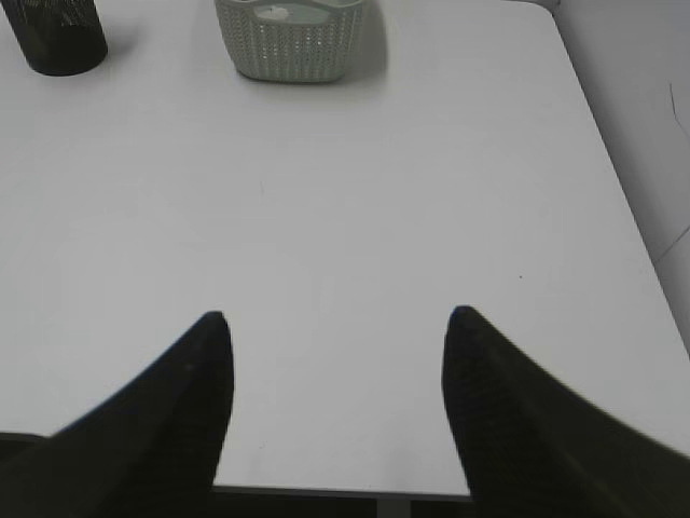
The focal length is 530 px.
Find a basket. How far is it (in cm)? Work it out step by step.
Pixel: (288, 40)
Opposite edges: (224, 41), (359, 41)
Span in the image = 359 − 224 = 135 px
Actual span ≈ 12.8 cm
Depth = focal length × actual span / span in the image = 530 × 12.8 / 135 = 50.3 cm
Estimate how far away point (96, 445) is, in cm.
7.0
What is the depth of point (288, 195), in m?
0.447
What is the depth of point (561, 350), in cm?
37.5
